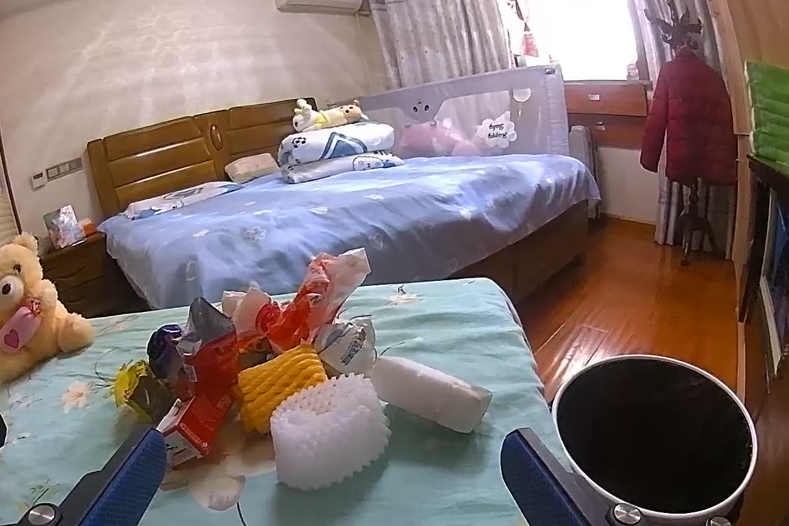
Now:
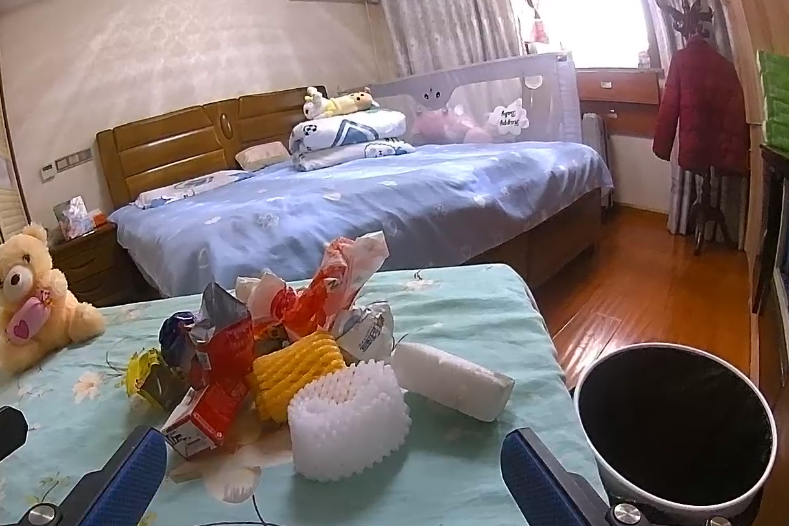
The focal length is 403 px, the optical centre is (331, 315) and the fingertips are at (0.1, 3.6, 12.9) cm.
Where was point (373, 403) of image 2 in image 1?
[352, 415]
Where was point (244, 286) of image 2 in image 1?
[230, 300]
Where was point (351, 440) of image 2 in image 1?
[331, 450]
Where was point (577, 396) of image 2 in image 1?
[555, 408]
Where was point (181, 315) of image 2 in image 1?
[169, 328]
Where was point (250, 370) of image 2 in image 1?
[235, 382]
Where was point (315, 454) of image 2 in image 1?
[297, 463]
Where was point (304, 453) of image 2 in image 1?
[286, 463]
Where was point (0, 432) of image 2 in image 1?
out of view
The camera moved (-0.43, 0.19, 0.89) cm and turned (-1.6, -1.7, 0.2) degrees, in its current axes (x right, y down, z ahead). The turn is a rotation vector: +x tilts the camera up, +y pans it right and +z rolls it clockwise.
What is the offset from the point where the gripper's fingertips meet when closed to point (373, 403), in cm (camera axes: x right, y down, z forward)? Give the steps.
In image 1: (352, 415)
Lens distortion: small
Corrected for the turn = (352, 415) rotated by (1.6, 1.7, -0.2) degrees = (364, 403)
Disparity in x = 364 - 373 = -9 px, too small to triangulate
Depth ~ 22.1 cm
Right of the camera = (x - centre x) * depth / focal length = (373 - 331) * 22.1 / 403 = 2.3 cm
Down from the camera = (y - centre y) * depth / focal length = (403 - 315) * 22.1 / 403 = 4.8 cm
From the fingertips = (right, down, depth) - fingertips = (2.3, 4.8, 22.1) - (0.1, 3.6, 12.9) = (2.2, 1.2, 9.2) cm
Between the fingers? no
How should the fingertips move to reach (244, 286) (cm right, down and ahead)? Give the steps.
In image 1: (230, 300)
Lens distortion: small
Corrected for the turn = (230, 300) rotated by (1.6, 1.7, -0.2) degrees = (242, 289)
Disparity in y = 289 - 286 = 3 px, too small to triangulate
Depth ~ 35.1 cm
Right of the camera = (x - centre x) * depth / focal length = (244 - 331) * 35.1 / 403 = -7.6 cm
Down from the camera = (y - centre y) * depth / focal length = (286 - 315) * 35.1 / 403 = -2.5 cm
From the fingertips = (right, down, depth) - fingertips = (-7.6, -2.5, 35.1) - (0.1, 3.6, 12.9) = (-7.7, -6.1, 22.2) cm
Between the fingers? no
